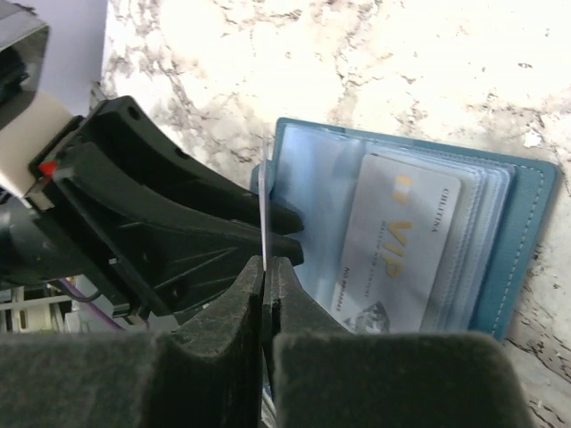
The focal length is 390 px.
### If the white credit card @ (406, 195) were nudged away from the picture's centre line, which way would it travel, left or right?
right

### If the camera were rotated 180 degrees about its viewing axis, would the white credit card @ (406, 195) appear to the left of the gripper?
yes

